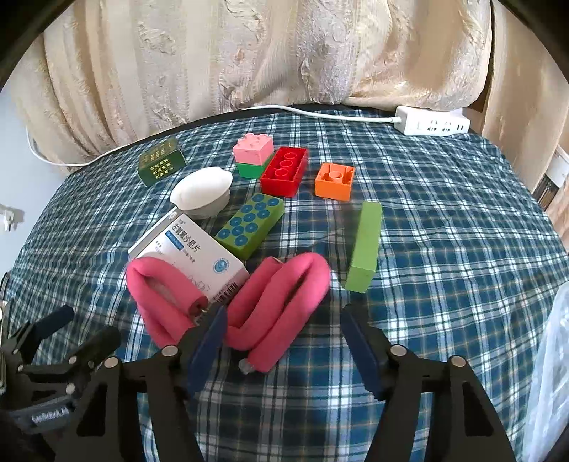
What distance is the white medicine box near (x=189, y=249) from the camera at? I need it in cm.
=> Depth: 15.8 centimetres.
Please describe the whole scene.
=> A surface covered with dark blue and white checked cloth holds bent pink foam rods, a white box, several toy bricks, green blocks and a small white rounded object. Black gripper fingers reach in from the bottom edge, and a white plug-like device with a cable lies at the back. Behind it all is a shiny cream-coloured fabric.
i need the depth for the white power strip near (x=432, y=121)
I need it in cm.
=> The depth is 25.6 centimetres.
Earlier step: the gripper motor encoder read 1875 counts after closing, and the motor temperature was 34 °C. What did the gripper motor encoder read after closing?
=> The encoder read 1875 counts.
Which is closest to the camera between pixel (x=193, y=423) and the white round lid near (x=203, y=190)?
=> Pixel (x=193, y=423), it seems.
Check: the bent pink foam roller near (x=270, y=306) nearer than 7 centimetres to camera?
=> No
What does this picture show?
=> It shows black gripper fingers near bent pink foam rods, a white box and colourful toy blocks on a dark checked cloth.
